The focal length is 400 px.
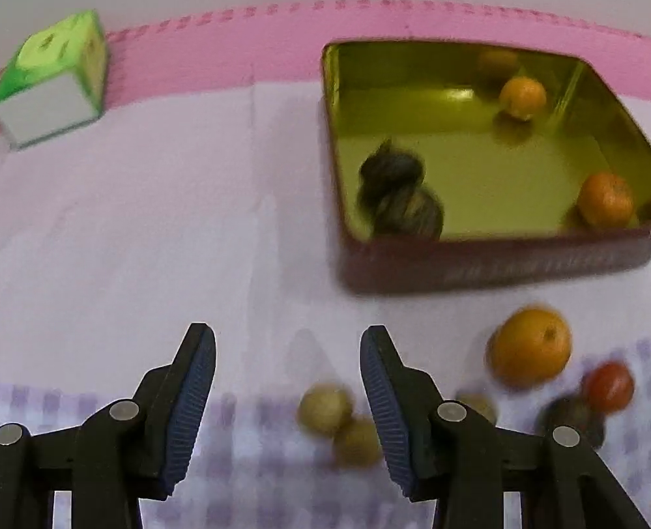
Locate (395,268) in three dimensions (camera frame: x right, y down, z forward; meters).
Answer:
(0.034, 0.002, 0.190)

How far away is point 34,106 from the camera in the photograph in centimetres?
25.4

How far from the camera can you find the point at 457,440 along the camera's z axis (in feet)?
0.237

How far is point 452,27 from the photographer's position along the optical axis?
355 millimetres

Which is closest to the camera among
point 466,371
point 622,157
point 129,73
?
point 466,371

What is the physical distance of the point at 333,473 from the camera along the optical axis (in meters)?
0.171

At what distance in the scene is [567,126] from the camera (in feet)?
0.935

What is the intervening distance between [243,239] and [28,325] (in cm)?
15.2

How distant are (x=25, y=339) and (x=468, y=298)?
0.879 feet

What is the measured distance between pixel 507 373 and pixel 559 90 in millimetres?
262

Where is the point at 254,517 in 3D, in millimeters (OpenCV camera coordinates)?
(-30, 120, 160)

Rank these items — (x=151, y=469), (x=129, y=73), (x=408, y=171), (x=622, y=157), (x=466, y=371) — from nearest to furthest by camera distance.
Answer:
1. (x=151, y=469)
2. (x=466, y=371)
3. (x=408, y=171)
4. (x=622, y=157)
5. (x=129, y=73)

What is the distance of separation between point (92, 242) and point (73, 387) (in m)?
0.098

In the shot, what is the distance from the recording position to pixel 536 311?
0.588ft

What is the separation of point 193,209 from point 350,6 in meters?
0.299

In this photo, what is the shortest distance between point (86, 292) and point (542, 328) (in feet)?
0.833

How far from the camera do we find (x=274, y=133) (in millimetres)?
277

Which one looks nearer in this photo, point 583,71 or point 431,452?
point 431,452

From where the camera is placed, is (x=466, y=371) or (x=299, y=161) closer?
(x=466, y=371)

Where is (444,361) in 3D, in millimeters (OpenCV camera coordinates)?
(62, 51, 198)

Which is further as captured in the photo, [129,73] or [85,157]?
[129,73]

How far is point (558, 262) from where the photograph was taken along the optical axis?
197 mm

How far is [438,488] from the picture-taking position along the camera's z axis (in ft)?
0.225
